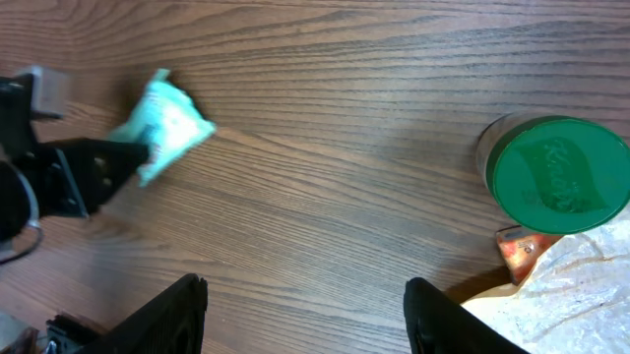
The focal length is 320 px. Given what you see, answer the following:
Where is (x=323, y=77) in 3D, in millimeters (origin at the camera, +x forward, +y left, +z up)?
(292, -10, 90)

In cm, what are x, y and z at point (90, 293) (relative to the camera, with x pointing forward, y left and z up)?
(49.2, 34.5, -18.4)

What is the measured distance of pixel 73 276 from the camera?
498 mm

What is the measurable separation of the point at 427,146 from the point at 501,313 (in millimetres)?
140

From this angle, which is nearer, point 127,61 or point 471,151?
point 471,151

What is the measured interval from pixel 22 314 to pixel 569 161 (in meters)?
0.826

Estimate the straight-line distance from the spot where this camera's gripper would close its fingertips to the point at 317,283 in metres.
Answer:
0.258

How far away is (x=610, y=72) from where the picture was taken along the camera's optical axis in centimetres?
21.9

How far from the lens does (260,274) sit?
365 millimetres

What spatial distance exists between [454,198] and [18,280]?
2.369ft

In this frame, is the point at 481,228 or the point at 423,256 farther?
the point at 423,256

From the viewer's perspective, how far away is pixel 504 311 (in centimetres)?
23.8

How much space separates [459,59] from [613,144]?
0.123 meters

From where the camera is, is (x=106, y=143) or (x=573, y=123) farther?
(x=106, y=143)

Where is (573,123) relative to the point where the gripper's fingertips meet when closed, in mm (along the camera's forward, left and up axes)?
(71, -137, 62)

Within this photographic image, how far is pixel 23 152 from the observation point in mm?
261

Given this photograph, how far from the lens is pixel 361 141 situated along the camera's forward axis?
0.291 metres

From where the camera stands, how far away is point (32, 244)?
0.516 meters

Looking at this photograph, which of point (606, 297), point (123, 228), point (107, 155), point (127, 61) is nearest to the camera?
point (606, 297)

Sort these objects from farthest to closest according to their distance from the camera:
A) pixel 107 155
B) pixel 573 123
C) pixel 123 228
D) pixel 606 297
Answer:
pixel 123 228 > pixel 107 155 > pixel 606 297 > pixel 573 123

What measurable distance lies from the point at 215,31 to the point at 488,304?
34.6 cm

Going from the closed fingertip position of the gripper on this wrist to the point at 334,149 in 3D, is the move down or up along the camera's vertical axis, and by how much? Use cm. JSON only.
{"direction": "up", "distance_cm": 5.9}

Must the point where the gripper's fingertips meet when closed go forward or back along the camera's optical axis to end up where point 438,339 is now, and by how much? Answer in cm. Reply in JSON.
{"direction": "back", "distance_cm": 2.3}

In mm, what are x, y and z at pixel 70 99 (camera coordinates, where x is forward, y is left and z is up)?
(416, 318, 100)

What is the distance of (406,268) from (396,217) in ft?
0.168

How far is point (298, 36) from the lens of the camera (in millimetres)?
292

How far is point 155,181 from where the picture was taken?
0.392 m
